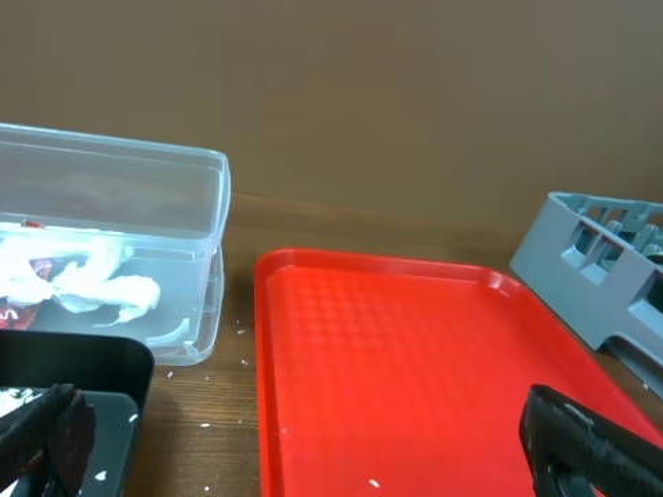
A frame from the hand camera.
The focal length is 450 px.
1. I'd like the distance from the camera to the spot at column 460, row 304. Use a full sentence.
The distance between the lens and the spot at column 460, row 304 is 47.0 centimetres.
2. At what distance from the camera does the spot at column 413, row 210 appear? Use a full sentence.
The distance between the lens and the spot at column 413, row 210 is 66.4 centimetres.
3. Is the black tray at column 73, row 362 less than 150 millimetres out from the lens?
No
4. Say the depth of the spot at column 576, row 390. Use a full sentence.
From where the picture was taken, the spot at column 576, row 390 is about 39.1 centimetres away.
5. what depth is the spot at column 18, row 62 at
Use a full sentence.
The spot at column 18, row 62 appears at a camera distance of 49.1 centimetres.
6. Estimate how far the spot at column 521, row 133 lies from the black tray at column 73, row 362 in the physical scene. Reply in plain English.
Straight-line distance, the black tray at column 73, row 362 to the spot at column 521, row 133: 59.8 centimetres.
